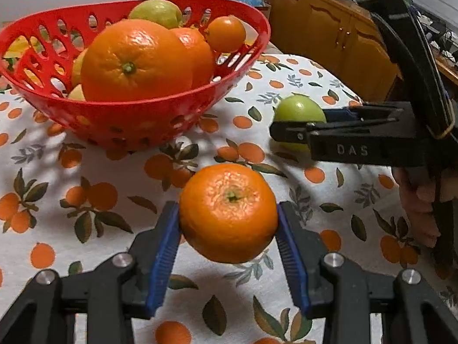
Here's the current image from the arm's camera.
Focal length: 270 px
What would you say the width of the large orange near (228, 218) is (cm)? No need to be exact. Answer in JSON. Answer: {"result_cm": 4}
the red perforated basket near (143, 124) vs the large orange near (228, 218), which is further away
Answer in JSON. Answer: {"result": "red perforated basket"}
dist the red perforated basket near (143, 124) to the large orange near (228, 218) (cm)? No need to be exact. Answer in JSON. Answer: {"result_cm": 9}
